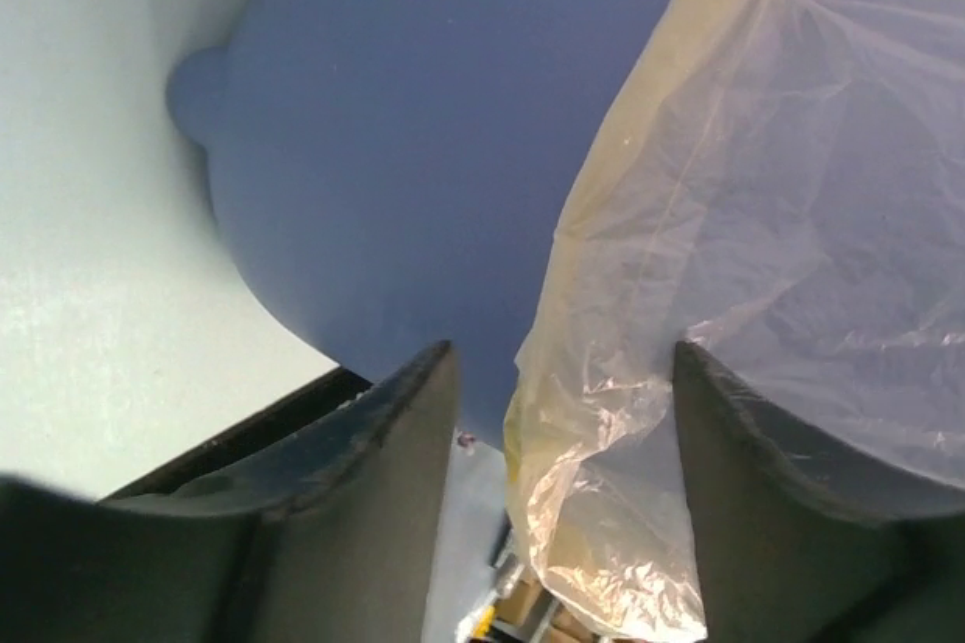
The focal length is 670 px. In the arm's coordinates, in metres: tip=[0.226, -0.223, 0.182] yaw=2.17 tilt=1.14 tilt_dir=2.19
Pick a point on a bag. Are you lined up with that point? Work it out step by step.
Bag: at (849, 214)
Where the gripper would land, going straight down: (30, 149)
Offset right in the picture ≈ 0.042 m
Offset up in the picture ≈ 0.024 m (as if seen from straight overhead; perspective puts the point's pixel below the landing spot)
Picture right, in the arm's axes = (cos(yaw), sin(yaw)) = (cos(2.17), sin(2.17)) = (-0.564, 0.826)
Picture up, in the arm's axes = (-sin(yaw), cos(yaw)) = (-0.826, -0.564)
Move = offset right * picture right + offset up * picture up = 0.042 * (-0.564, 0.826) + 0.024 * (-0.826, -0.564) = (-0.044, 0.021) m
New position = tip + move = (0.226, -0.223) + (-0.044, 0.021) = (0.182, -0.202) m
Length of the move = sqrt((-0.044)^2 + 0.021^2) = 0.049 m
Lined up (within 0.02 m)? 0.049 >= 0.02, so no
